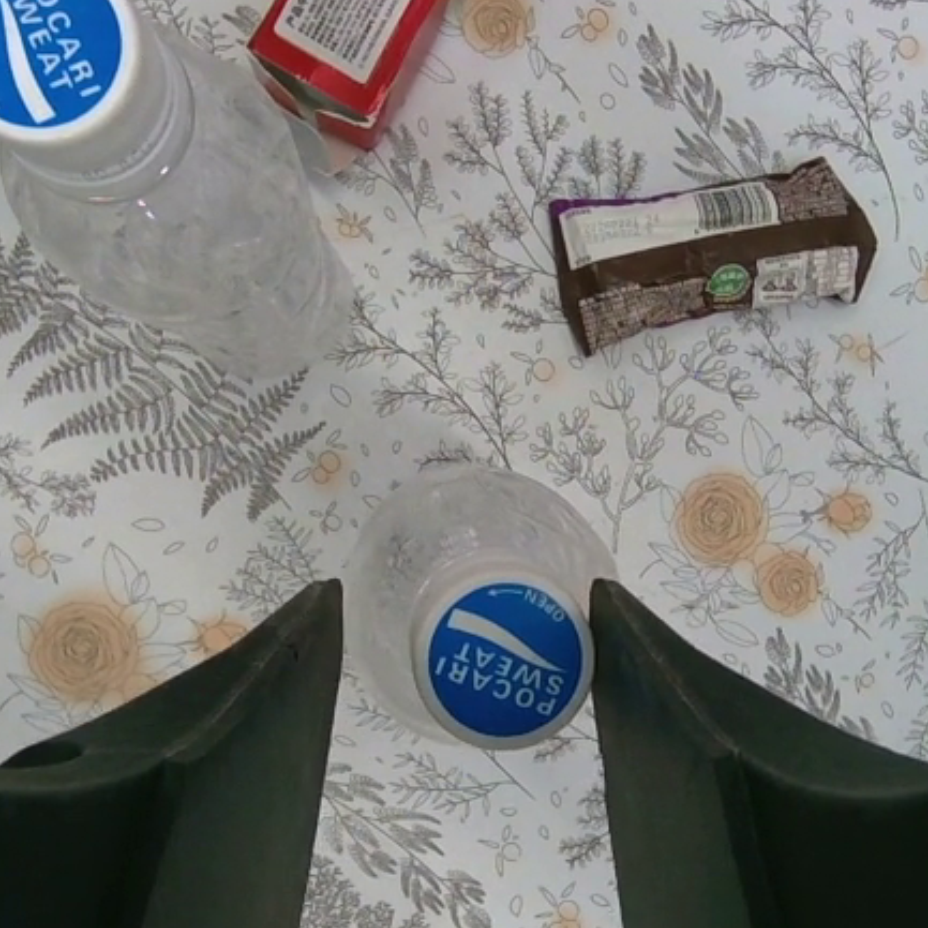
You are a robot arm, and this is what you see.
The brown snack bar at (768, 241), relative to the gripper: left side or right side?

Right.

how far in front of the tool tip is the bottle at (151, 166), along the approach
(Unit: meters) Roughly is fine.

0.05 meters.

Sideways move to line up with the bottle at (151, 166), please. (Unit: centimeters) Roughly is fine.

Left: 5 centimeters.

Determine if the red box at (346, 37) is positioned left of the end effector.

Yes.

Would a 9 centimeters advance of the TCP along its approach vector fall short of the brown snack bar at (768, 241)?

Yes.

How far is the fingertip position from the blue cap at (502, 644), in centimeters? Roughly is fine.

2 centimeters.

